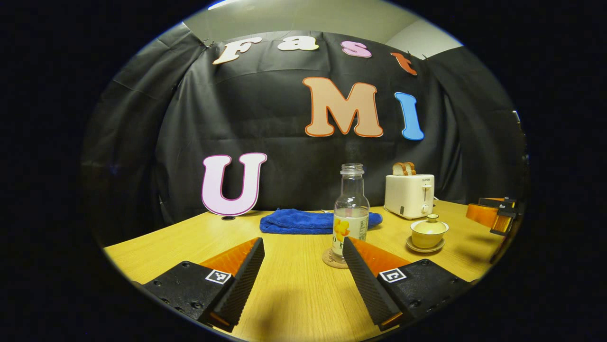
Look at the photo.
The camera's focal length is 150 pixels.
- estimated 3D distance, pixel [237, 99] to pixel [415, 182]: 75.5 centimetres
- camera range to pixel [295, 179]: 59.2 centimetres
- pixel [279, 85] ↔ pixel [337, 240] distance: 65.6 centimetres
